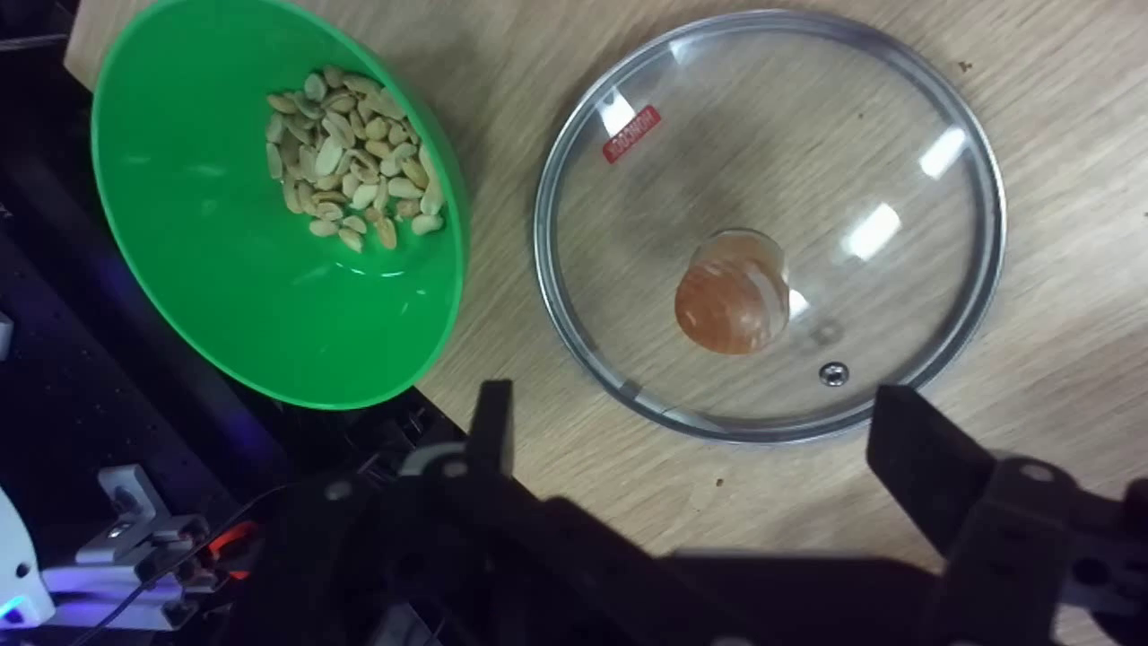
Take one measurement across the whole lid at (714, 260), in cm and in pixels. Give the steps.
True span ≈ 17.2 cm
Edges: (574, 356), (958, 96)
Apparent span = √((958 − 574)² + (356 − 96)²) = 464 px
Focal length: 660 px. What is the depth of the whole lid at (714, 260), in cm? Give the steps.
Distance from the camera = focal length × true span / apparent span = 660 × 17.2 / 464 = 24.5 cm
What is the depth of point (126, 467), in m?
0.372
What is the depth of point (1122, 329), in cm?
22.9
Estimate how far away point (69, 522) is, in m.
0.394
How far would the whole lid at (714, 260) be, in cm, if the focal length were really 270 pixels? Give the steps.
Distance from the camera = focal length × true span / apparent span = 270 × 17.2 / 464 = 10.0 cm
